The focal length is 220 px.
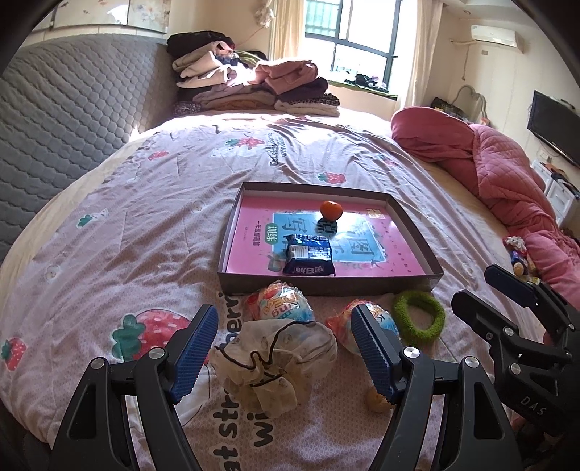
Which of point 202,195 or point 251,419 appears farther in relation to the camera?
point 202,195

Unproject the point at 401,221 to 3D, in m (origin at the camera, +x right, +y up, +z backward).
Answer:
(0.215, 0.050, -0.381)

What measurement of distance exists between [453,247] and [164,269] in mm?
502

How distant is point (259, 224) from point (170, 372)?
0.301 m

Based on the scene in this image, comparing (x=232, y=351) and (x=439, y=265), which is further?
(x=439, y=265)

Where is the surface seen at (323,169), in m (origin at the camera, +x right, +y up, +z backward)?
(0.093, 0.199, -0.533)

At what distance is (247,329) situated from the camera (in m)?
0.168

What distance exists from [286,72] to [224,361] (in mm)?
1327

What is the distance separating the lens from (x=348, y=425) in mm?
155

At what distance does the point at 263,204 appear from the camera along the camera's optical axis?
39.7 cm

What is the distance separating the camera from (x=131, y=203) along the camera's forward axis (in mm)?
362

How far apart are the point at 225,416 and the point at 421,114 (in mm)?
1094

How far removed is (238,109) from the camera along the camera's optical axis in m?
1.074

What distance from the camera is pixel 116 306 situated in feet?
0.683

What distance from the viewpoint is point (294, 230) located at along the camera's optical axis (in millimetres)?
349

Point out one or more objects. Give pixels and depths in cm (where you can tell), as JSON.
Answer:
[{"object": "small orange", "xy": [331, 210], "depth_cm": 35.7}, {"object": "blue snack packet", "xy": [308, 255], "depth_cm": 27.2}, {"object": "green ring", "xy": [419, 315]}, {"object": "bedspread", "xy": [145, 217], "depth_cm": 33.6}, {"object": "shallow box", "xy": [326, 286], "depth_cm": 25.1}, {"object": "foil-wrapped egg toy", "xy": [279, 304], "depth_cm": 19.5}]

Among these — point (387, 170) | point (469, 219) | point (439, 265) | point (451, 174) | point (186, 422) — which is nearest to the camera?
point (186, 422)

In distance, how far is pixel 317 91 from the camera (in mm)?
1028
